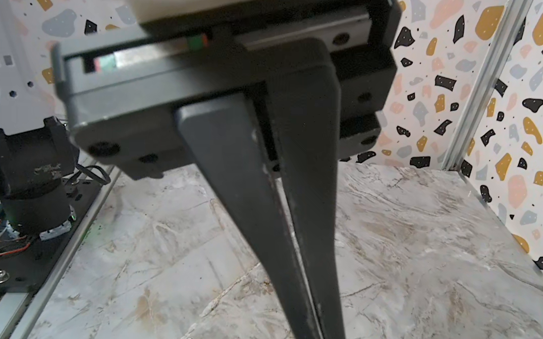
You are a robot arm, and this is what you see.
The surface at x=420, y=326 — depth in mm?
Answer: 411 millimetres
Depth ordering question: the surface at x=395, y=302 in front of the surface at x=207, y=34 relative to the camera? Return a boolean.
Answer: false
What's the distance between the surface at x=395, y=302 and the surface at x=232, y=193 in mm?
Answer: 427 millimetres
